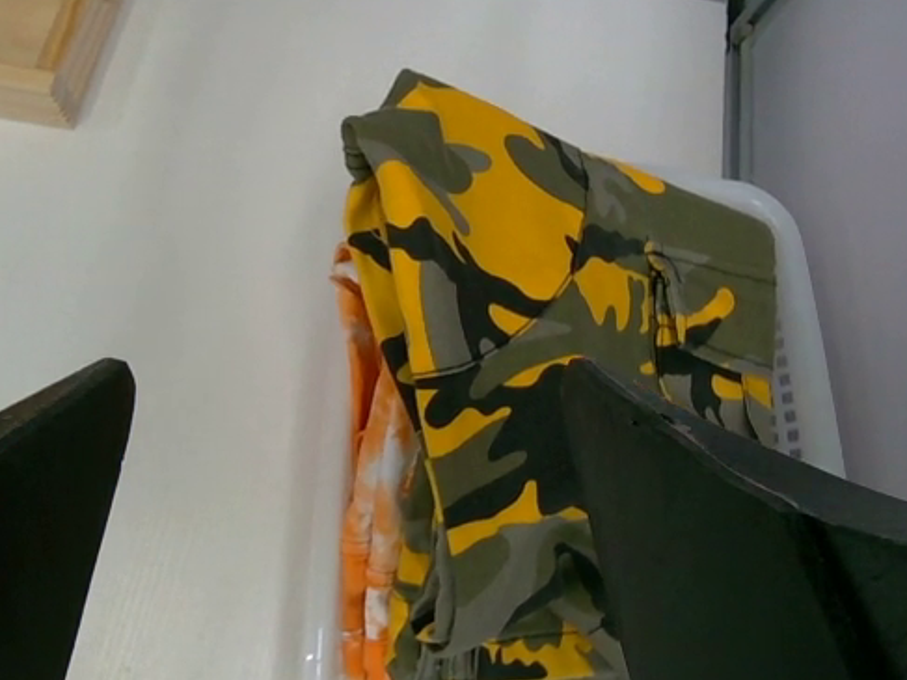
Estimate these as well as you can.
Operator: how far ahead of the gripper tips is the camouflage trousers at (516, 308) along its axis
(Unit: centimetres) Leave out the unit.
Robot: 9.5
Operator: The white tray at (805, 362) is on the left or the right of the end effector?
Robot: right
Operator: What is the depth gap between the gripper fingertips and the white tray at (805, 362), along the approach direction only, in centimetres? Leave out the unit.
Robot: 14.1
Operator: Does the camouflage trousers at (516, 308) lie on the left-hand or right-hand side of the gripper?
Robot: right
